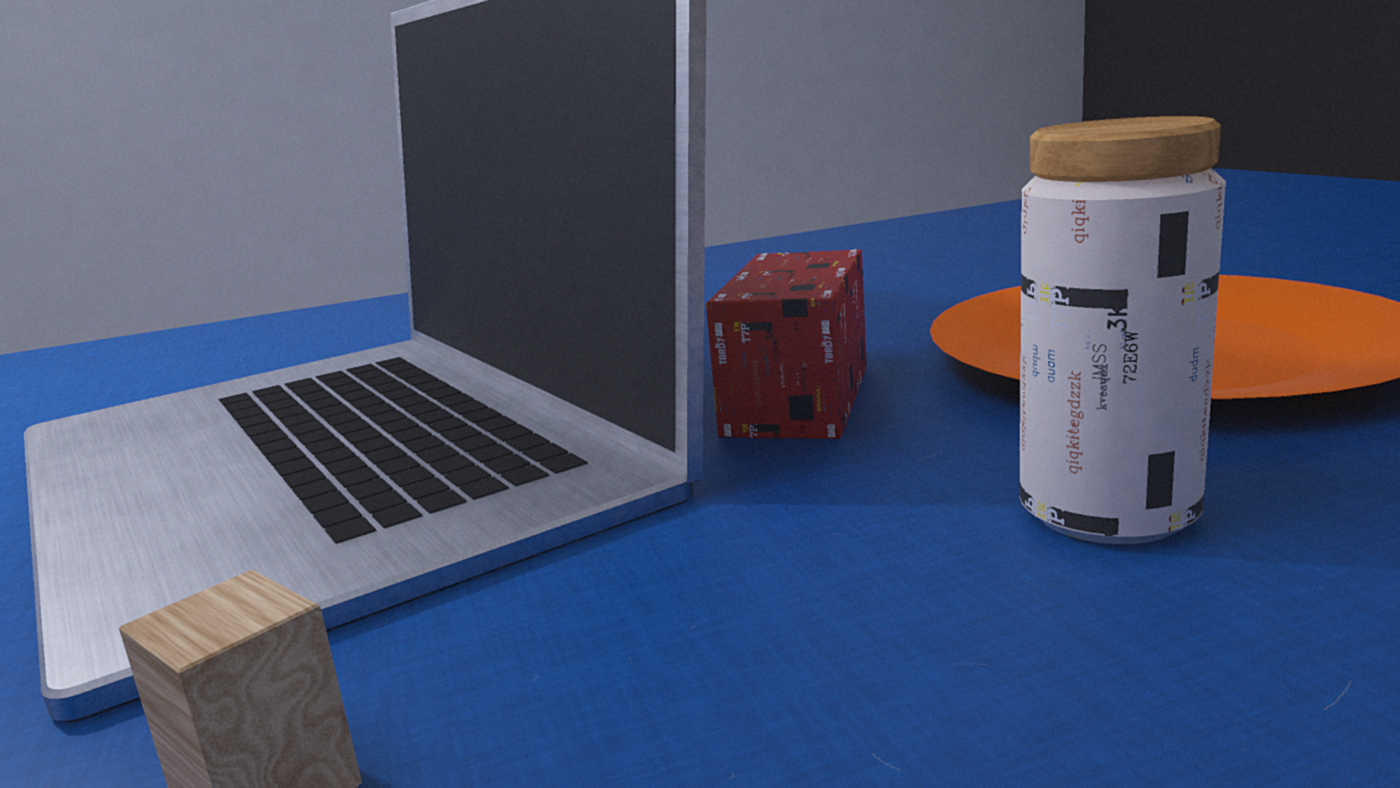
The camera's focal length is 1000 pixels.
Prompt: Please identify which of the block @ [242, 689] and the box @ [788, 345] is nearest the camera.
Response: The block

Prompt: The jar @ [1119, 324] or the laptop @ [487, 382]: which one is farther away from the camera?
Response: The laptop

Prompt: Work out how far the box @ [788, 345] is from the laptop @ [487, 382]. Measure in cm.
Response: 20.1 centimetres

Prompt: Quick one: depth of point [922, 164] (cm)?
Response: 394.4 centimetres

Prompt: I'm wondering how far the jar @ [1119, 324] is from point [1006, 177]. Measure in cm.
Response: 410.8 centimetres

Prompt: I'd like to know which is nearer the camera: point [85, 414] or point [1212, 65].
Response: Point [85, 414]

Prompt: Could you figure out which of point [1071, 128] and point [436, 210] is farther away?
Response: Point [436, 210]

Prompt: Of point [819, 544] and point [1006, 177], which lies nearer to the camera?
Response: Point [819, 544]

